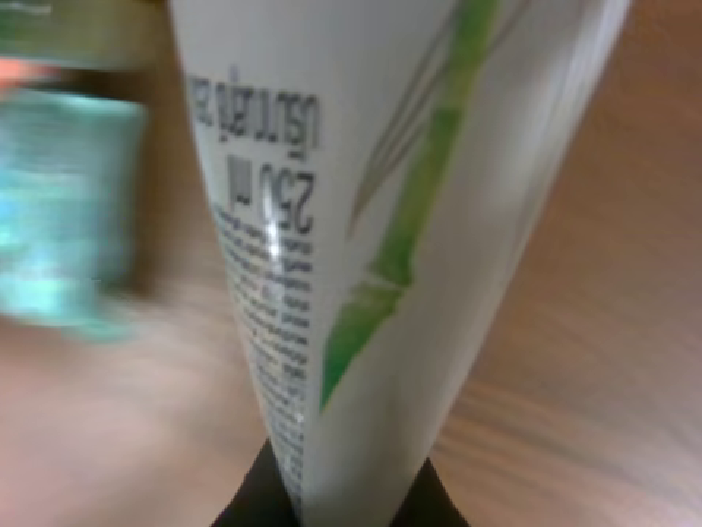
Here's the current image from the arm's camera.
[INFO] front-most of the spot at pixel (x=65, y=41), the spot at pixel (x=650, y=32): the spot at pixel (x=650, y=32)
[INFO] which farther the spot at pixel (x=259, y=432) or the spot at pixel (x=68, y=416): the spot at pixel (x=68, y=416)
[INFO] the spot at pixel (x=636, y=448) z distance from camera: 16.9 centimeters
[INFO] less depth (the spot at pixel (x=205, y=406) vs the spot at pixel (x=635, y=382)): the spot at pixel (x=635, y=382)
